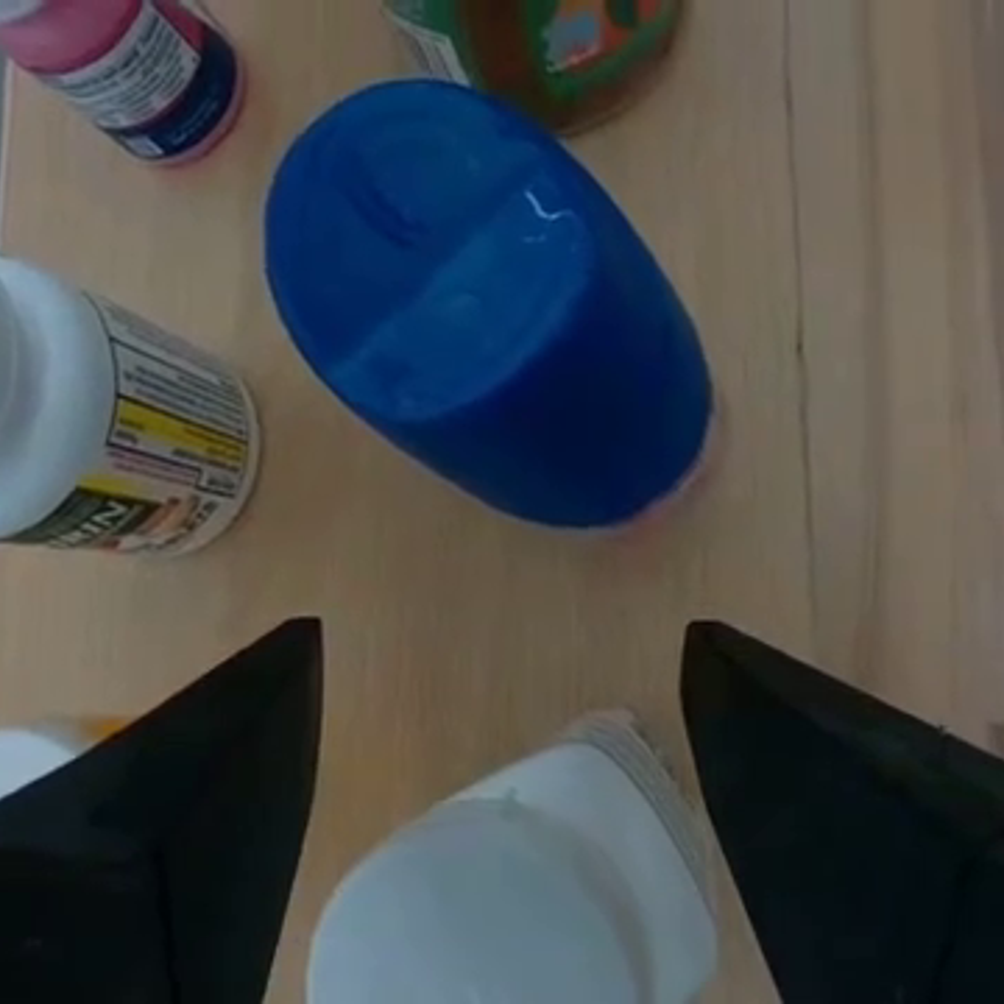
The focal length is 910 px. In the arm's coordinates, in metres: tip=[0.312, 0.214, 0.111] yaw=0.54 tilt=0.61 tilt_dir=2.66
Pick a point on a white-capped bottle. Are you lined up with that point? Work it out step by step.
White-capped bottle: at (503, 899)
Where the gripper would land if lowered vertically: (624, 663)
Error right in the image: about -0.002 m
Error up in the image: about -0.026 m
Image right, in the arm's axes = (cos(yaw), sin(yaw)) = (cos(0.54), sin(0.54)) = (0.858, 0.514)
Image up, in the arm's axes = (-sin(yaw), cos(yaw)) = (-0.514, 0.858)
Move = error right * image right + error up * image up = -0.002 * (0.858, 0.514) + (-0.026) * (-0.514, 0.858) = (0.012, -0.023) m
Goal = tip + move = (0.312, 0.214) + (0.012, -0.023) = (0.324, 0.191) m
Distance to move = sqrt(0.012^2 + (-0.023)^2) = 0.026 m
Lined up (within 0.02 m)? 0.026 >= 0.02, so no
